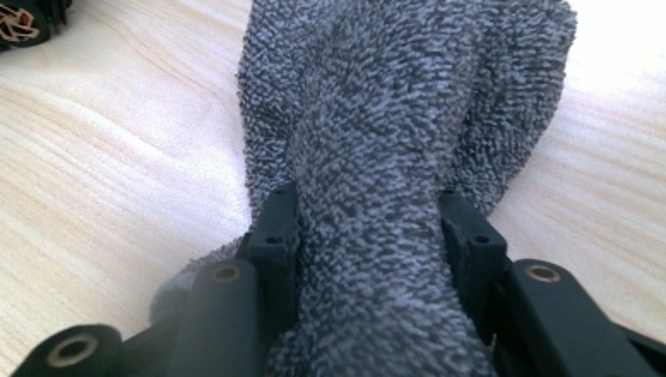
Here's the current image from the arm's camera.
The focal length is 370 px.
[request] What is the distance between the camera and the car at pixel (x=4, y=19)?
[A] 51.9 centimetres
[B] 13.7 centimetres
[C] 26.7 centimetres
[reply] B
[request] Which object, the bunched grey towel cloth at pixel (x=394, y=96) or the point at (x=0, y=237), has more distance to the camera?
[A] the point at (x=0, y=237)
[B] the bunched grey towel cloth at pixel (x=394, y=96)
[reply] A
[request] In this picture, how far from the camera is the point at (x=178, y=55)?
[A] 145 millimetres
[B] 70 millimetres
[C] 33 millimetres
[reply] A
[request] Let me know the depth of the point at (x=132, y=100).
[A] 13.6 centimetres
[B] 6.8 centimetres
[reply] A
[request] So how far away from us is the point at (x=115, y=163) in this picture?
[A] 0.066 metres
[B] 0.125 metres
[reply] B
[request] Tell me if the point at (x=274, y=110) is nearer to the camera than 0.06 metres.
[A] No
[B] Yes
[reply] A
